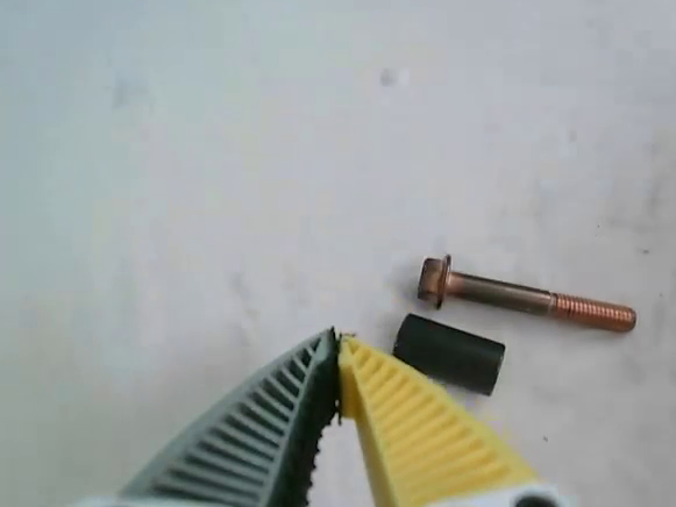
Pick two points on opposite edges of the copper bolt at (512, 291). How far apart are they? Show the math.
Physical size ≈ 7.2 cm
Opposite edges: (420, 278), (632, 308)
Apparent size = sqrt((632 - 420)^2 + (308 - 278)^2) = 214 px
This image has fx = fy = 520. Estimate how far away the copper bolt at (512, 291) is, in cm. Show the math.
Distance = focal length * physical size / apparent size = 520 * 7.2 / 214 = 17.5 cm
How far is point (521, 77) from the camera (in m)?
0.25
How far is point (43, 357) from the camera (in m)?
0.20
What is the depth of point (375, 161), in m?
0.23
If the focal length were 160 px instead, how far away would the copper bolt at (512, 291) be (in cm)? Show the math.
Distance = focal length * physical size / apparent size = 160 * 7.2 / 214 = 5.4 cm
